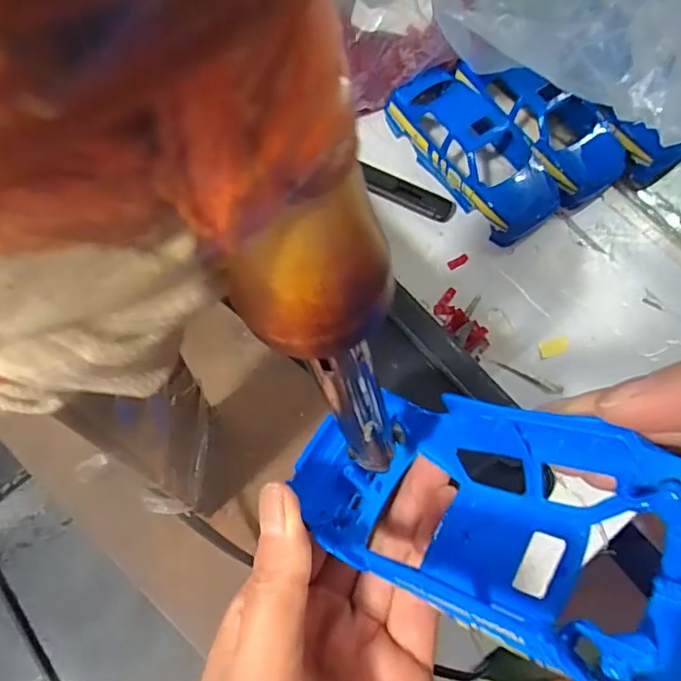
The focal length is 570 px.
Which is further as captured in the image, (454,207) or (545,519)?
(454,207)

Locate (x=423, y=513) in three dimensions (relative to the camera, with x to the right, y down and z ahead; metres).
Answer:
(0.028, 0.059, 0.195)

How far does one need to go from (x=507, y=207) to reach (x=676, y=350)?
0.437 ft

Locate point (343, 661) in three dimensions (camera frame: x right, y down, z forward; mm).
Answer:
(1, 98, 175)

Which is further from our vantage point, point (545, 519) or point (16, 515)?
point (16, 515)

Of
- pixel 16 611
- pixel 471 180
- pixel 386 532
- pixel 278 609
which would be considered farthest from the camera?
pixel 471 180

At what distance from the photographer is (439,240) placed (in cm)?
37.4

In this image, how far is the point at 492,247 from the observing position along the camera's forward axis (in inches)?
14.49

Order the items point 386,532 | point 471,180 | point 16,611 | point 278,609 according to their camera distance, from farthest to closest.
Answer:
point 471,180, point 16,611, point 386,532, point 278,609

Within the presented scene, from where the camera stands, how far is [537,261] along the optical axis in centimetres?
36.5

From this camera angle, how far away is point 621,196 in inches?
15.08

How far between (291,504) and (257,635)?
0.112 feet

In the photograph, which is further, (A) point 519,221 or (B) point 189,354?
(A) point 519,221

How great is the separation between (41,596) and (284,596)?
0.13 m

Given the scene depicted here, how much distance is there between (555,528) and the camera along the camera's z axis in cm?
16.0

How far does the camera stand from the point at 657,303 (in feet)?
1.17

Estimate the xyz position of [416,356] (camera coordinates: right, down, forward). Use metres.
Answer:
(0.033, 0.007, 0.252)

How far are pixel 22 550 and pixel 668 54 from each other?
0.40 metres

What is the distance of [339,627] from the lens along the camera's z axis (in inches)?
7.11

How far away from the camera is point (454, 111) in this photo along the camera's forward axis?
1.187 feet

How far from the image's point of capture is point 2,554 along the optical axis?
8.99 inches

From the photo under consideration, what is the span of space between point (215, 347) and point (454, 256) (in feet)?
0.62
